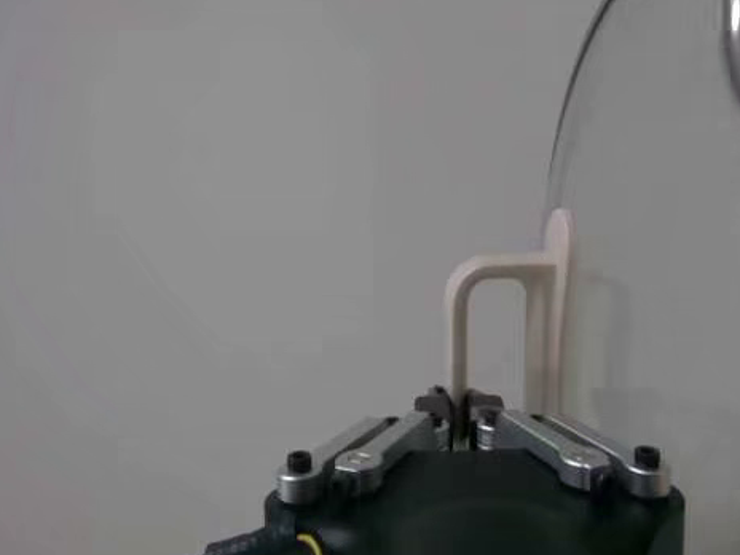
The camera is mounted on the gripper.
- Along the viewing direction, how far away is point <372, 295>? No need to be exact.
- 55 cm
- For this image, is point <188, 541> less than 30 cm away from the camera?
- nope
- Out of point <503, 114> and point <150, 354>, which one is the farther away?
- point <150, 354>
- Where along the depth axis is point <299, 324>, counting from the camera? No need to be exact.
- 57 cm
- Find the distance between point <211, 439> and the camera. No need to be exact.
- 60 cm
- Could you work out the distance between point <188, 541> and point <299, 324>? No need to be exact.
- 29 cm
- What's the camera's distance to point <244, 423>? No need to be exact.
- 59 cm
